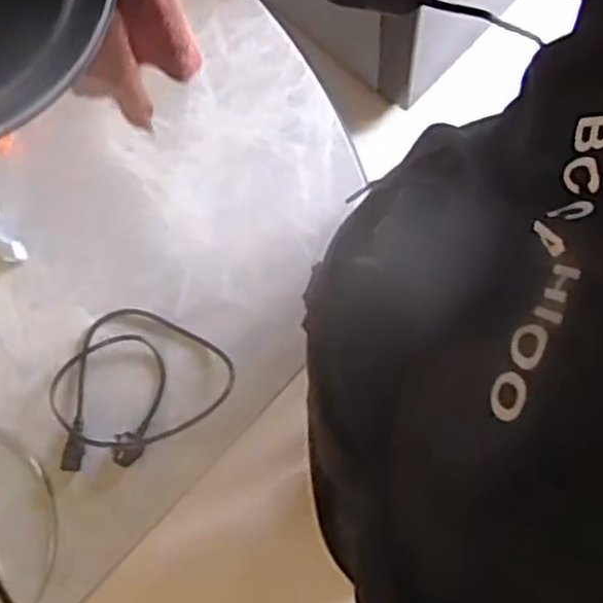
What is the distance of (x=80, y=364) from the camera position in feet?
3.000

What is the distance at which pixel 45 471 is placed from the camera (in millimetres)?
906

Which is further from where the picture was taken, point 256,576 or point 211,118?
point 256,576

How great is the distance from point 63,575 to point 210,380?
246 millimetres

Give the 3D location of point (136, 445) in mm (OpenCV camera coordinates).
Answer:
(-172, 149, 881)

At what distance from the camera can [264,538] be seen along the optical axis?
1.743 metres

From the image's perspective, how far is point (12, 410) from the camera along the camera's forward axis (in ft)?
3.044

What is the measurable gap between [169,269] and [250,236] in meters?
0.100

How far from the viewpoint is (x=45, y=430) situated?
91.3cm

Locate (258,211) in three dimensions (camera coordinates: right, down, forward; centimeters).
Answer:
(-4.9, -10.5, 94.5)

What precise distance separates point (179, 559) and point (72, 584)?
83.6cm

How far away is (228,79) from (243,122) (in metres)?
0.060

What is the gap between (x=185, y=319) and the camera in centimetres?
92.4

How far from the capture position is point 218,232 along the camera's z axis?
94.5 cm

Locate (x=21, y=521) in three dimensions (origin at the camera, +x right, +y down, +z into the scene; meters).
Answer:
(-0.300, 0.235, 0.923)

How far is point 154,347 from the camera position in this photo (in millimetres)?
924

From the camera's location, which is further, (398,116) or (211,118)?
(398,116)

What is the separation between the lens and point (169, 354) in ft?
3.026

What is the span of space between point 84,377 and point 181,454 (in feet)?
0.447

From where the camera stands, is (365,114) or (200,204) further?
(365,114)

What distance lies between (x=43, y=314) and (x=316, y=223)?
0.323 metres
